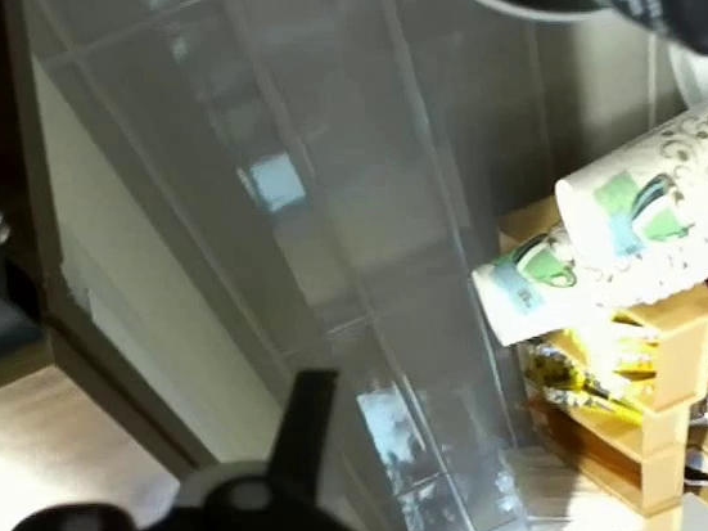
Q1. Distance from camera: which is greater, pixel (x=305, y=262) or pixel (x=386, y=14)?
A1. pixel (x=305, y=262)

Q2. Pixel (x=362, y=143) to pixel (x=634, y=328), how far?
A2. around 26.6 cm

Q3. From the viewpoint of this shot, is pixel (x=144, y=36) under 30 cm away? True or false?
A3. false

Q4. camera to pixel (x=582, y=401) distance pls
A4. around 101.8 cm

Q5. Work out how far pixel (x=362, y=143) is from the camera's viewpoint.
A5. around 78.4 cm

